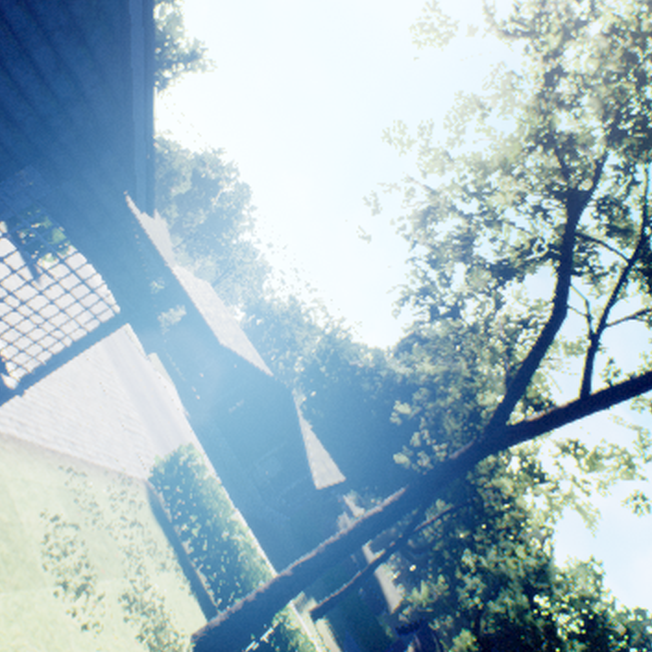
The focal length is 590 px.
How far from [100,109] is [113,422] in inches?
591

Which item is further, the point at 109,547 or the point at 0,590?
the point at 109,547

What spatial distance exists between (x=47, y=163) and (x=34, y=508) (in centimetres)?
647

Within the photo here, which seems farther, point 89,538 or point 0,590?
point 89,538

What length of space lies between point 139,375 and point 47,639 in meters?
22.3

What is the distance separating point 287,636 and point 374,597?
2288 inches

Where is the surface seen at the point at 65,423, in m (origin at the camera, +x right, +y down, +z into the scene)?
(-6.61, 2.42, 14.54)

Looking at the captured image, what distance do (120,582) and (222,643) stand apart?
10.8 ft

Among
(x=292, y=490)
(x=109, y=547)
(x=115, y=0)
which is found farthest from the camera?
(x=292, y=490)

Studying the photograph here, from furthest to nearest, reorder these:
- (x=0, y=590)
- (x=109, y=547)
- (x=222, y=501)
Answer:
(x=222, y=501), (x=109, y=547), (x=0, y=590)

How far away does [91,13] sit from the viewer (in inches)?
202

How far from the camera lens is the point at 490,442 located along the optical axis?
50.1ft

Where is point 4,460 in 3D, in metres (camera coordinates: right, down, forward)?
(-5.75, 2.37, 10.21)

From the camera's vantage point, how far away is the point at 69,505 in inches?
469

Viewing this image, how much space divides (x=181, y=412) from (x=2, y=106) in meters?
33.4

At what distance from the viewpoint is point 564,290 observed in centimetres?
1648

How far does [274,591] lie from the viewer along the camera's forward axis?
574 inches

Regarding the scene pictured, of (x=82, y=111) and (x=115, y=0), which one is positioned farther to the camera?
(x=82, y=111)

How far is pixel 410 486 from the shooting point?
597 inches

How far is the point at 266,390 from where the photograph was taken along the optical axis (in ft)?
138

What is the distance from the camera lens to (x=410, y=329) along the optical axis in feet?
231

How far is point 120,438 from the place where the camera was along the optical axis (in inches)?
747

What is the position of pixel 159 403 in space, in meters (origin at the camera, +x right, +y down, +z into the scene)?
(-8.89, 3.95, 30.88)
